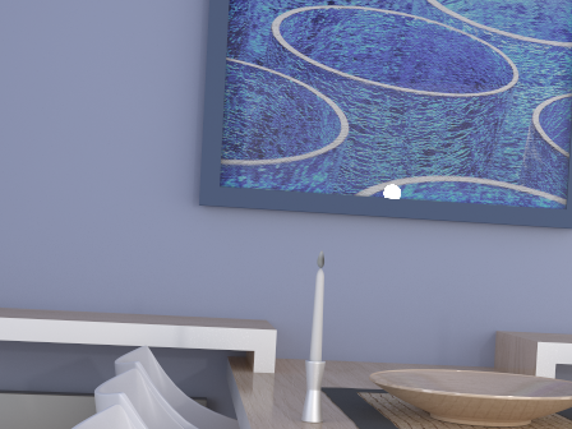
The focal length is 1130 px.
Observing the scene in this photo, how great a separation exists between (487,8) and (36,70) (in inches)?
56.5

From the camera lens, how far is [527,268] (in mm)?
3724

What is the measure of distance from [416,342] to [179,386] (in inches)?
30.8

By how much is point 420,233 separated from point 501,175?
0.32m

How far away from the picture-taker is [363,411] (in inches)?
95.9

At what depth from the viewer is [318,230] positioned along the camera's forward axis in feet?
12.0

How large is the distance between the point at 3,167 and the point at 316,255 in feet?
3.30

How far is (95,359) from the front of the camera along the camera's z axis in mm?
3602

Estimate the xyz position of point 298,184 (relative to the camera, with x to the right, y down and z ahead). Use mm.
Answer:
(40, -94, 3601)

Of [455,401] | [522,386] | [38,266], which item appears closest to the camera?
[455,401]

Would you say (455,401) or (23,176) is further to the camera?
(23,176)

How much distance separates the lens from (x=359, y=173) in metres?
3.62

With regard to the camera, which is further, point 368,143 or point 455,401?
point 368,143

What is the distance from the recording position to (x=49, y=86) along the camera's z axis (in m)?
3.62

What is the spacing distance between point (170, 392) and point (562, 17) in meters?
1.78

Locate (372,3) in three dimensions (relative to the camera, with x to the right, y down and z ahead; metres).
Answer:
(0.28, -0.67, 3.64)

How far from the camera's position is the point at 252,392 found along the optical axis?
271 cm

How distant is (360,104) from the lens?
363 cm

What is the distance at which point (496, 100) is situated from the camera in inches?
144

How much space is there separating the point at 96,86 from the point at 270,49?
0.55m

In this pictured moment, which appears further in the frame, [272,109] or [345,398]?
[272,109]

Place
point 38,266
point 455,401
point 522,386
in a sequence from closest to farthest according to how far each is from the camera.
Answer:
point 455,401 → point 522,386 → point 38,266

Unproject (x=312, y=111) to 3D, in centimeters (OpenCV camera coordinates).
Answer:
(8, -32, 361)
